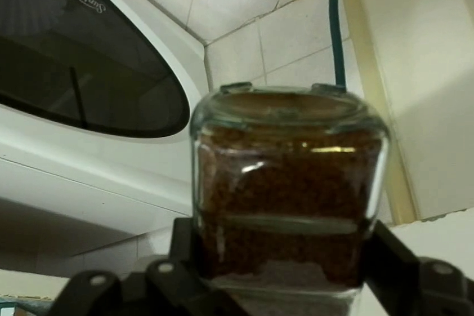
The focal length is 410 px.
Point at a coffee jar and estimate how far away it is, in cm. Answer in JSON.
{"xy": [291, 142], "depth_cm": 11.8}
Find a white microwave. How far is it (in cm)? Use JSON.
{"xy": [18, 94], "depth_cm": 32.6}
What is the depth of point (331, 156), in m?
0.118
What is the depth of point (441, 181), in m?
0.401
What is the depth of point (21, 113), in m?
0.312
